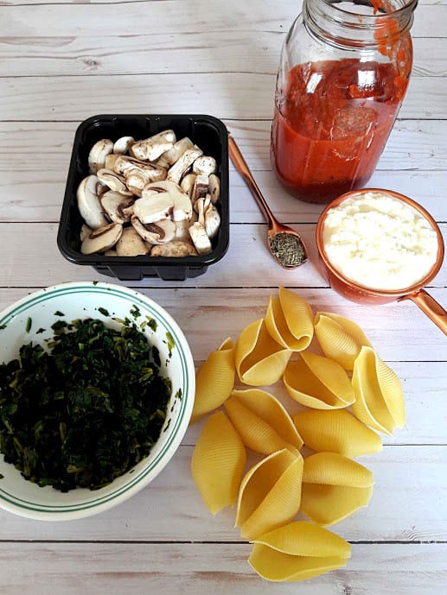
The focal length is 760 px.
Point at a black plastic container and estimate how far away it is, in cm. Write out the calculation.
Location: (142, 130)
Edge pixels: (109, 275), (178, 115)
Size in the image = √((178 - 109)² + (275 - 115)²) = 174 px
Physical size ≈ 12.9 cm
Depth = focal length × physical size / size in the image = 760 × 12.9 / 174 = 56.3 cm
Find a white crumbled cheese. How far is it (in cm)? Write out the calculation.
Location: (379, 242)
Edge pixels: (324, 222), (435, 262)
Size in the image = √((435 - 324)² + (262 - 222)²) = 118 px
Physical size ≈ 8.3 cm
Depth = focal length × physical size / size in the image = 760 × 8.3 / 118 = 53.5 cm
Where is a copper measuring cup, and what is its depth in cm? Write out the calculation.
Location: (386, 295)
Edge pixels: (318, 219), (446, 313)
Size in the image = √((446 - 318)² + (313 - 219)²) = 159 px
Physical size ≈ 11.2 cm
Depth = focal length × physical size / size in the image = 760 × 11.2 / 159 = 53.5 cm
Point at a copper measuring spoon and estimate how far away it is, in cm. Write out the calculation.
Location: (277, 230)
Edge pixels: (228, 135), (297, 266)
Size in the image = √((297 - 228)² + (266 - 135)²) = 148 px
Physical size ≈ 11.5 cm
Depth = focal length × physical size / size in the image = 760 × 11.5 / 148 = 59.1 cm
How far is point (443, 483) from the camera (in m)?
0.518
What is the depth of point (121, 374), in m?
0.503
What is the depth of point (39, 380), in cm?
50.1
